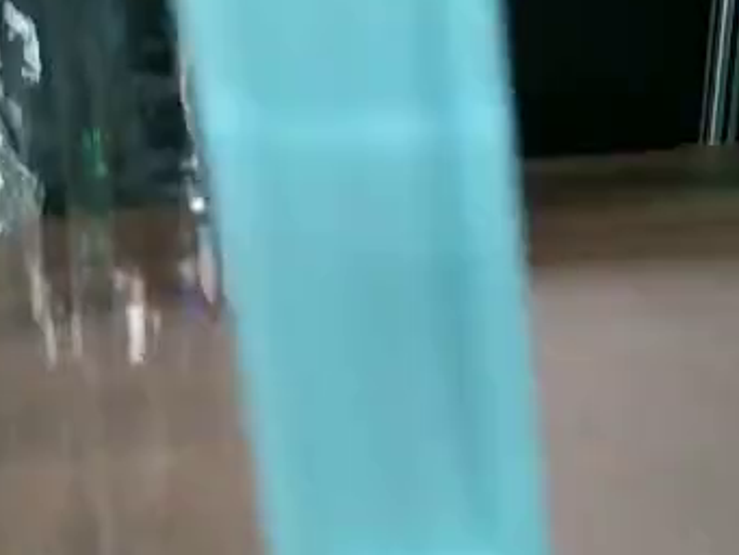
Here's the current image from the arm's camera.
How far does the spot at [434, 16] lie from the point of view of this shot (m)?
0.107 m
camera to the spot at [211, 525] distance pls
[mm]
216 mm
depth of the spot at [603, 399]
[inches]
13.1 in
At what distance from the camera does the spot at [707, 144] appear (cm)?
137.1 cm
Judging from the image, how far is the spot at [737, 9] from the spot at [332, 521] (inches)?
54.7 in
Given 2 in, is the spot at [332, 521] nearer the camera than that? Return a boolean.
false
